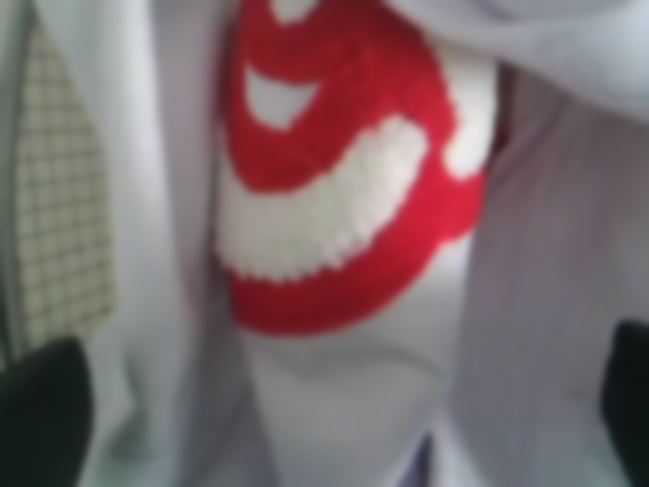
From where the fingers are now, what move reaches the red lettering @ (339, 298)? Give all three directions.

left: 0.1 cm / up: 1.8 cm / back: 0.4 cm

